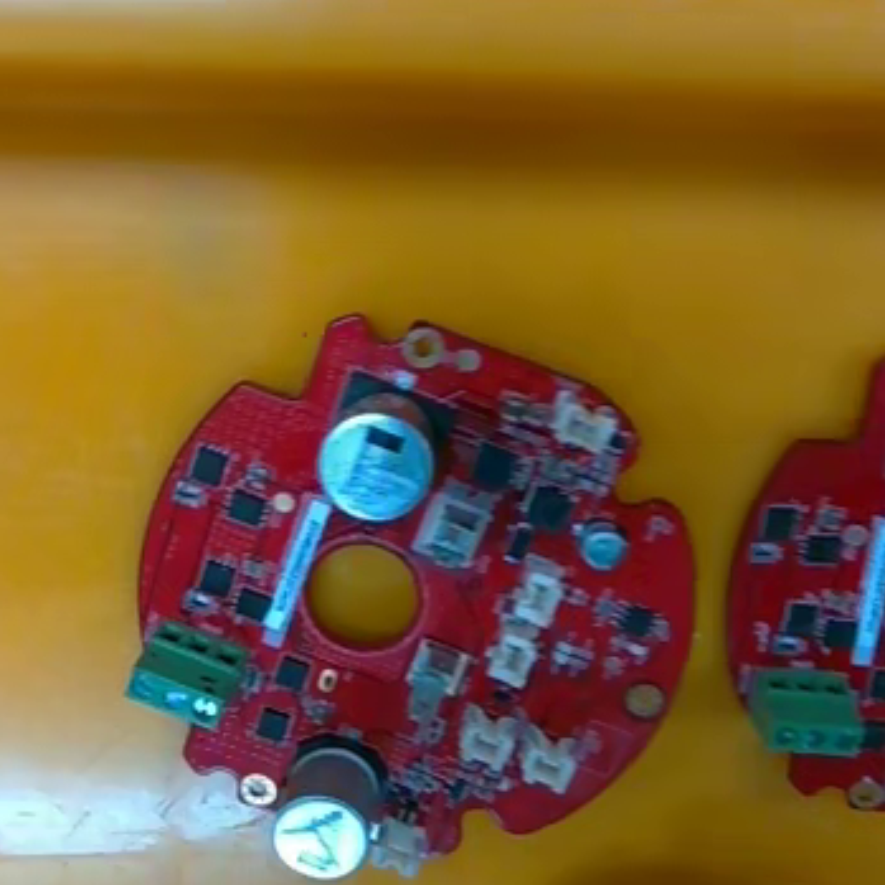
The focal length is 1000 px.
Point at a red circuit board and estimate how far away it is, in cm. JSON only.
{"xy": [599, 642], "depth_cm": 16.3}
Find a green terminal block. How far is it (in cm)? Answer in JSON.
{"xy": [789, 711], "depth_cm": 17.1}
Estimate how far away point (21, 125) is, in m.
0.143
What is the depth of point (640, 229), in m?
0.154
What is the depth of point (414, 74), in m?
0.144
